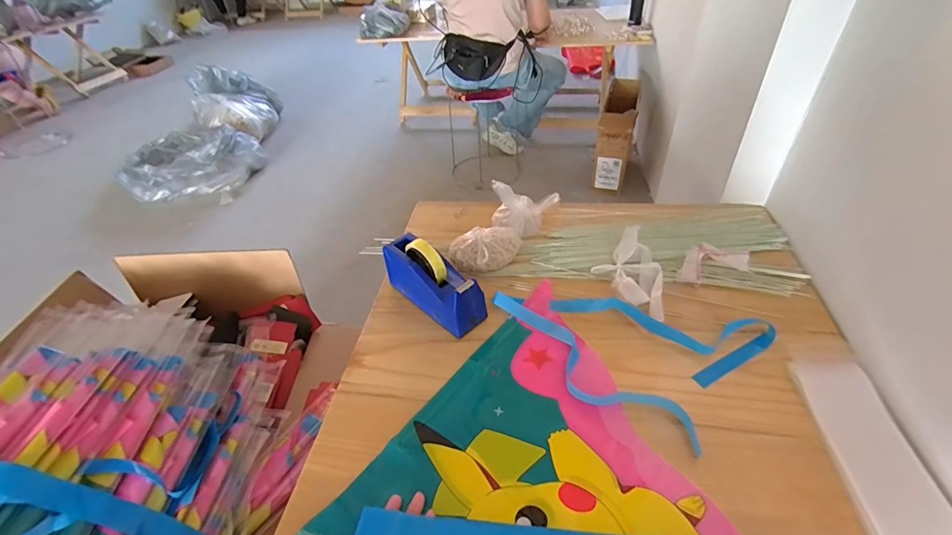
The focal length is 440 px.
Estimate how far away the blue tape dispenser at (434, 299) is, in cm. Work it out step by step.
Opposite edges: (383, 246), (481, 322)
True size ≈ 22.1 cm
Apparent size = √((481 − 383)² + (322 − 246)²) = 124 px
Distance = focal length × true size ÷ apparent size = 440 × 22.1 ÷ 124 = 78.4 cm
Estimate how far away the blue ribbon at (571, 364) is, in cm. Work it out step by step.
Opposite edges: (492, 302), (700, 445)
True size ≈ 38.5 cm
Apparent size = √((700 − 492)² + (445 − 302)²) = 252 px
Distance = focal length × true size ÷ apparent size = 440 × 38.5 ÷ 252 = 67.2 cm
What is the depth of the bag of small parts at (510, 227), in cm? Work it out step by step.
Opposite edges: (448, 258), (559, 194)
True size ≈ 26.6 cm
Apparent size = √((559 − 448)² + (258 − 194)²) = 128 px
Distance = focal length × true size ÷ apparent size = 440 × 26.6 ÷ 128 = 91.4 cm
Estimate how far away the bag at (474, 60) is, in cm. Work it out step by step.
Opposite edges: (443, 39), (514, 43)
True size ≈ 29.5 cm
Apparent size = √((514 − 443)² + (43 − 39)²) = 71 px
Distance = focal length × true size ÷ apparent size = 440 × 29.5 ÷ 71 = 182.8 cm
